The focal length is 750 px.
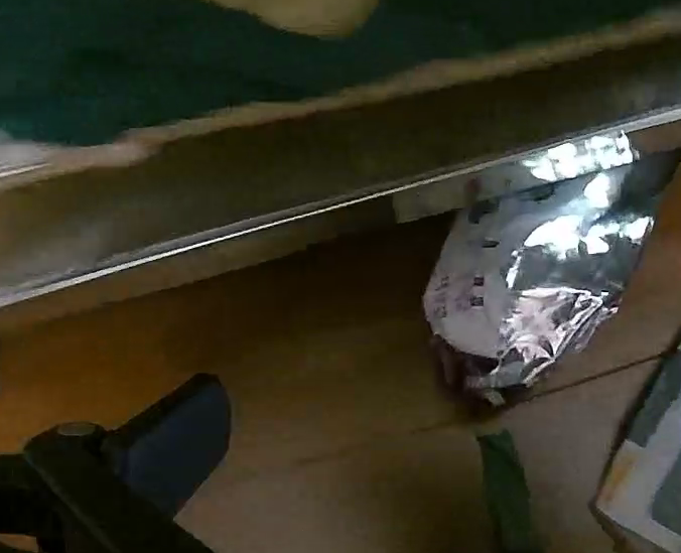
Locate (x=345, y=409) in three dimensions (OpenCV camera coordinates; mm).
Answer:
(1, 55, 309)

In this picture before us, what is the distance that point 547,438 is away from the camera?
0.293 m

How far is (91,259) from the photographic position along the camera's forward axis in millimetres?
218

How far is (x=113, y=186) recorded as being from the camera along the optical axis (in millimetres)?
217

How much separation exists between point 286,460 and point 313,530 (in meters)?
0.031

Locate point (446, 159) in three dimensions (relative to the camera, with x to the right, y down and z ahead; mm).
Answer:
(29, -32, 206)

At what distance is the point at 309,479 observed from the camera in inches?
11.97

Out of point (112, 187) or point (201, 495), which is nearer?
point (112, 187)

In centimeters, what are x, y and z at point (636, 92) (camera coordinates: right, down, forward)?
(8.5, -5.3, 20.1)

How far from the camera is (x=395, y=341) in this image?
0.312 metres

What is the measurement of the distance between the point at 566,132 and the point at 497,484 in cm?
15.3

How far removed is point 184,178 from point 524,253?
4.64 inches

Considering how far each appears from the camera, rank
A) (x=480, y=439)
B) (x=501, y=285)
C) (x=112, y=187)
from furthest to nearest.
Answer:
(x=480, y=439) → (x=501, y=285) → (x=112, y=187)

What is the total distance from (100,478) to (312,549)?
226 mm

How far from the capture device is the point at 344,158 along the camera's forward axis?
0.209 meters

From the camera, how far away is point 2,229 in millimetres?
220

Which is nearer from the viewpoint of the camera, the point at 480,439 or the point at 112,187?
the point at 112,187

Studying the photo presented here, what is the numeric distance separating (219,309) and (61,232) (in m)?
0.115

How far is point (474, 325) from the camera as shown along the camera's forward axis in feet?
0.847

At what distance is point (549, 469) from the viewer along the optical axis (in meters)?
0.290

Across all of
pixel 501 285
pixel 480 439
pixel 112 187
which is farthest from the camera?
pixel 480 439

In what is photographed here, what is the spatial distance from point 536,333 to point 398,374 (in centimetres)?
7.2

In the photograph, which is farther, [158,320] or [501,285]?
[158,320]
